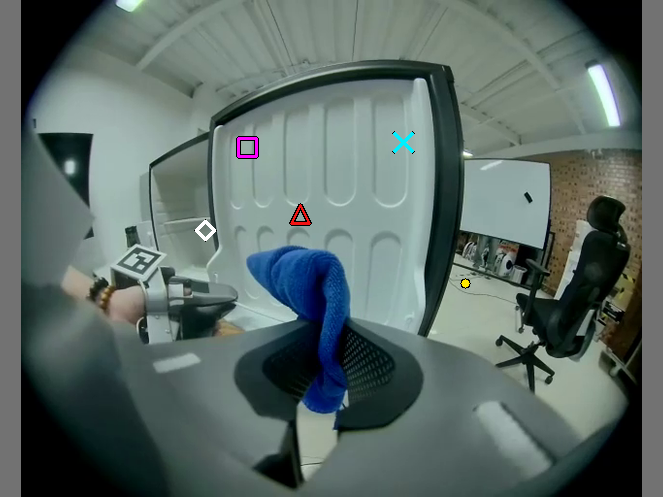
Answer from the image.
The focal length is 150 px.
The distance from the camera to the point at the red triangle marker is 19.7 cm.
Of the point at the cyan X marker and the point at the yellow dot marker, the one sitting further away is the point at the yellow dot marker.
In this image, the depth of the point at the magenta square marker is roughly 19.1 cm.
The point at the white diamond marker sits 53.1 cm from the camera.
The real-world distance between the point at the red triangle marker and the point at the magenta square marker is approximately 15.1 cm.
